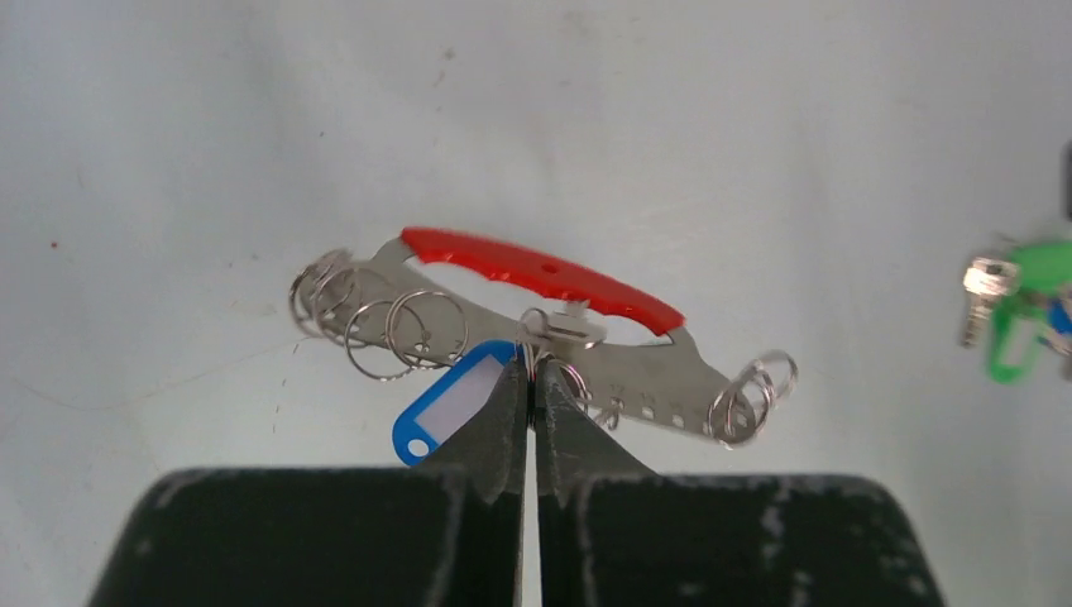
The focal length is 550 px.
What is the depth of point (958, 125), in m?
0.290
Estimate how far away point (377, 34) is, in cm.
25.5
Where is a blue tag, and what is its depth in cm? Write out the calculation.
Location: (444, 407)
Endpoints: (396, 452), (514, 343)
Span in the image = √((514 - 396)² + (452 - 343)²) = 161 px
Actual span ≈ 4.6 cm
Distance = focal length · actual span / span in the image = 550 · 4.6 / 161 = 15.7 cm
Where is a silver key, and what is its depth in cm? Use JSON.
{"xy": [991, 277], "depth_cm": 30.5}
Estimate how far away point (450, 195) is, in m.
0.273
